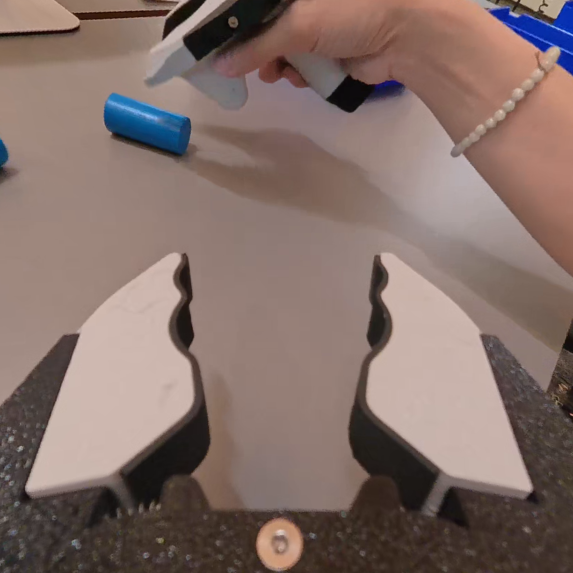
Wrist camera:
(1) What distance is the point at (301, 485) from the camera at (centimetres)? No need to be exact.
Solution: 17 centimetres
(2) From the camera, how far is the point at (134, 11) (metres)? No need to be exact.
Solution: 0.49 metres
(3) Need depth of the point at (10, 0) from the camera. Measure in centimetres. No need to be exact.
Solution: 41 centimetres
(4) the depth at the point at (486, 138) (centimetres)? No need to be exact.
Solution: 24 centimetres
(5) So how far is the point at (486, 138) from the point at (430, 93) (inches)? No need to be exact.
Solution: 2 inches
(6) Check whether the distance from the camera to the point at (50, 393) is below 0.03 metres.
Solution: no
